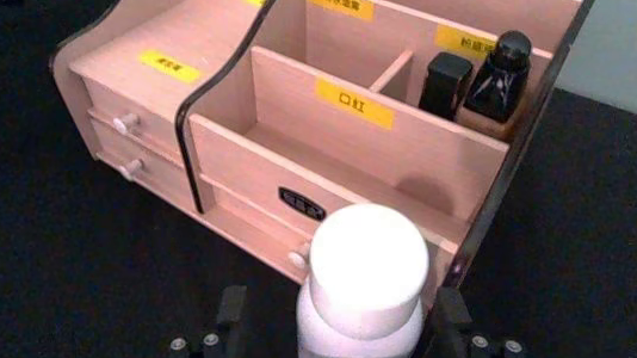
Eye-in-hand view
For a 1.8 cm opening, is the round white cap located at (x=369, y=258) narrow enough? Return a boolean.
False
What distance separates the round white cap located at (x=369, y=258) from the camera in cm? No need to be exact.
14
